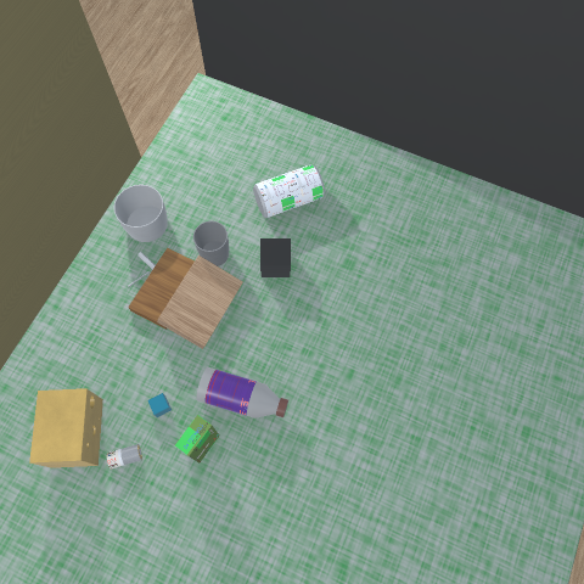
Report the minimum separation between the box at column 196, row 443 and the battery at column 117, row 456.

about 71mm

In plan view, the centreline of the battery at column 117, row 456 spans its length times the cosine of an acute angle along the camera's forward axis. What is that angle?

about 73°

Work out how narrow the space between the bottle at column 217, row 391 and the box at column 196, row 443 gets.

about 31mm

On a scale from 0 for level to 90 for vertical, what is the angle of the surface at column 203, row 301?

about 16°

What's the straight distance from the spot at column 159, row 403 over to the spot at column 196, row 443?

about 135mm

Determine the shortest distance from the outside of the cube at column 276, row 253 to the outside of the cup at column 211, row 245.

about 57mm

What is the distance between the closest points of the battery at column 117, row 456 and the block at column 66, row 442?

about 18mm

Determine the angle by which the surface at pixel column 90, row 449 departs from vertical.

about 0°

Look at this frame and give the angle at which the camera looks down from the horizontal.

about 68°

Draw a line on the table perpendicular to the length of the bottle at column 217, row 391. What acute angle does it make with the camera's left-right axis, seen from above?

about 75°

